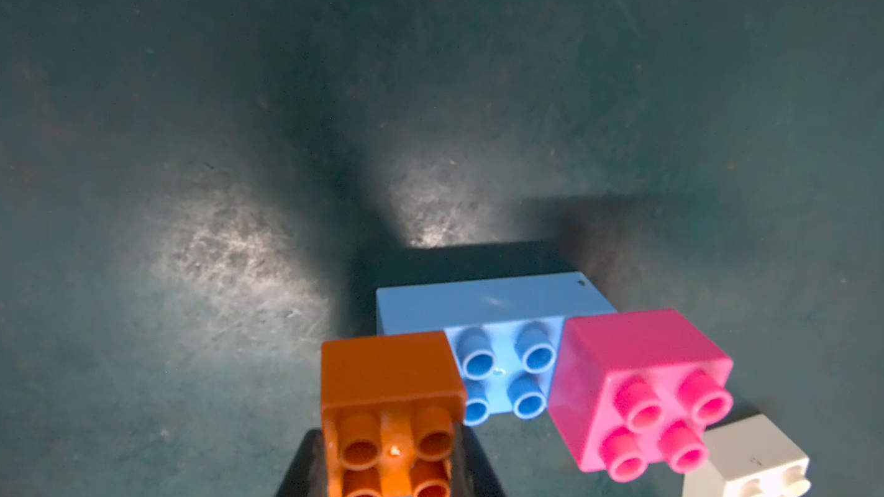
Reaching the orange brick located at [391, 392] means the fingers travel 0.1 cm right, 2.3 cm up and 0.2 cm back.
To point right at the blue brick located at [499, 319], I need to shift 2.9 cm right and 2.0 cm up.
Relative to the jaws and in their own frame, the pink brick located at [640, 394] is 5.6 cm right, 1.6 cm up and 0.4 cm forward.
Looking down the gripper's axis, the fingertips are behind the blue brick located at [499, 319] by 2.3 cm.
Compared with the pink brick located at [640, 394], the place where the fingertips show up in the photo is lower.
